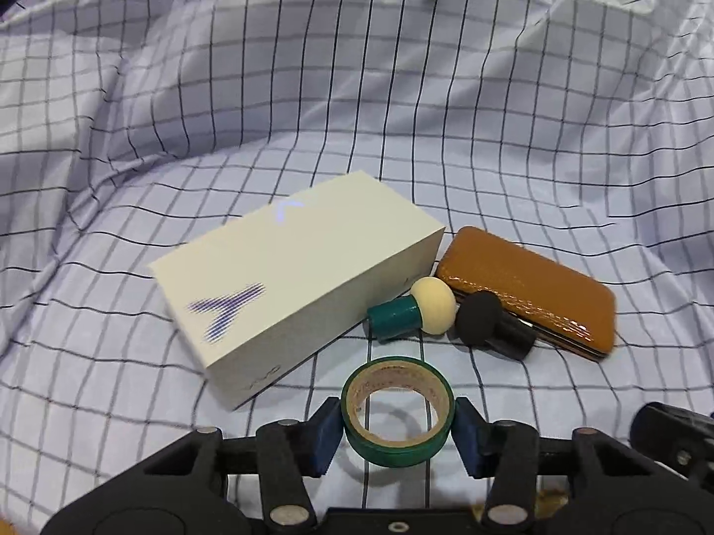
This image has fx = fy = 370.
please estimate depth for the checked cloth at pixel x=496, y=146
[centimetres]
38.9 centimetres
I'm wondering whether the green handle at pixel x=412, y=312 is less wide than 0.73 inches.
no
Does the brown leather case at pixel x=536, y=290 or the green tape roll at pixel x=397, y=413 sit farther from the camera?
the brown leather case
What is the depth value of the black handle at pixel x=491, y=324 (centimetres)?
23.4 centimetres
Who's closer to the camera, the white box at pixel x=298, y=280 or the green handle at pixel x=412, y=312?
the white box
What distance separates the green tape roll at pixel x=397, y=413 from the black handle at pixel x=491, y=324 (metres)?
0.084 metres
